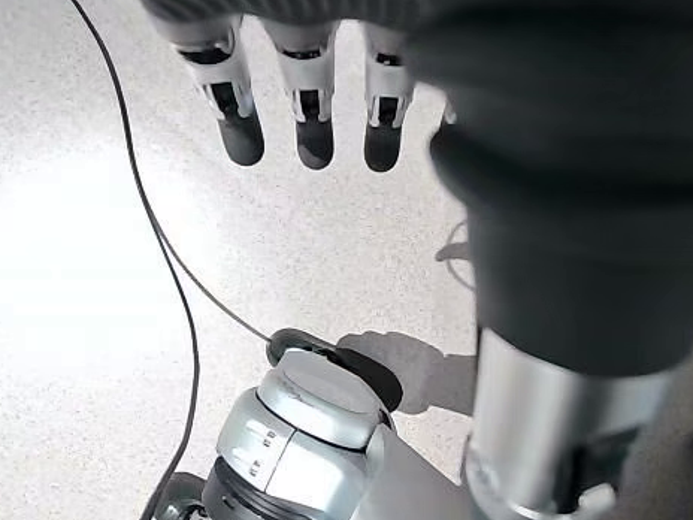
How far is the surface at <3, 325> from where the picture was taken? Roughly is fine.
592 mm.
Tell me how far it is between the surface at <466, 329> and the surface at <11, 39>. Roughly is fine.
732 mm.
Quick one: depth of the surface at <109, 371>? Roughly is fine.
599 mm.
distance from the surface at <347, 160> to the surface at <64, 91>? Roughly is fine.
388 mm.
